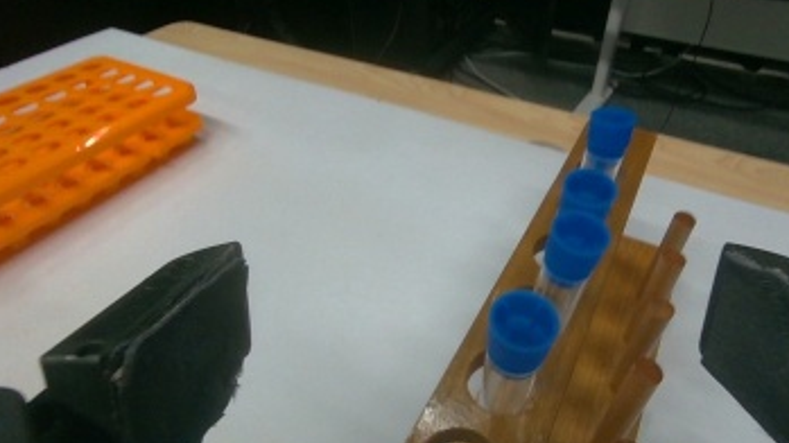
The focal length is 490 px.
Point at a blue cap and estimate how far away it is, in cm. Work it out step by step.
Location: (523, 317)
Opposite edges: (523, 290), (523, 376)
Apparent size = 376 - 290 = 86 px
Physical size ≈ 2.1 cm
Distance = focal length * physical size / apparent size = 490 * 2.1 / 86 = 12.0 cm
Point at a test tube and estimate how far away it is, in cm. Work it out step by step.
Location: (579, 238)
Opposite edges: (545, 255), (589, 277)
Apparent size = sqrt((589 - 545)^2 + (277 - 255)^2) = 49 px
Physical size ≈ 1.4 cm
Distance = focal length * physical size / apparent size = 490 * 1.4 / 49 = 14.0 cm
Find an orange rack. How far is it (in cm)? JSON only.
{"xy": [57, 141], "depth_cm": 32.2}
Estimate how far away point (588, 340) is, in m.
0.239
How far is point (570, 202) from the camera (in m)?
0.147
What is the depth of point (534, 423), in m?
0.136
